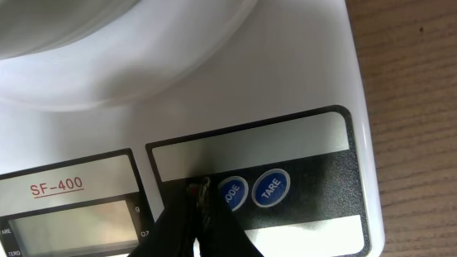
Query: Give me the depth of the scale button @ (272, 185).
Result: approximately 91 millimeters
Query: To pick up the scale button @ (272, 185), how wide is it across?
Result: approximately 11 millimeters
Query: Give an estimate of the overall length of the scale button @ (272, 185).
Result: approximately 15 millimeters
